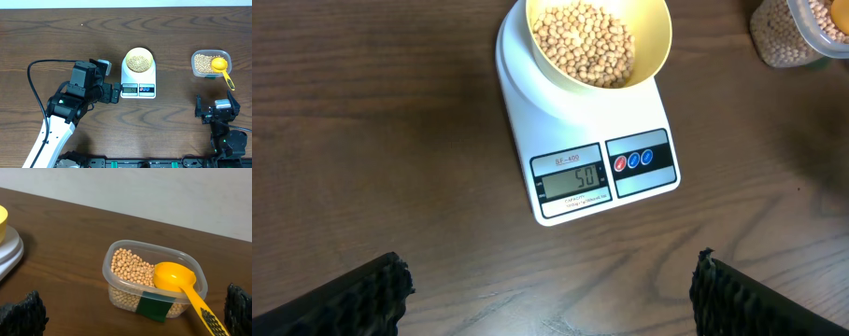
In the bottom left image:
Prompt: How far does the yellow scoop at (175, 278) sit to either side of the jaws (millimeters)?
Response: 71 mm right or so.

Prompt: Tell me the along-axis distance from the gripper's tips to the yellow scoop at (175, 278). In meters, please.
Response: It's 0.167 m.

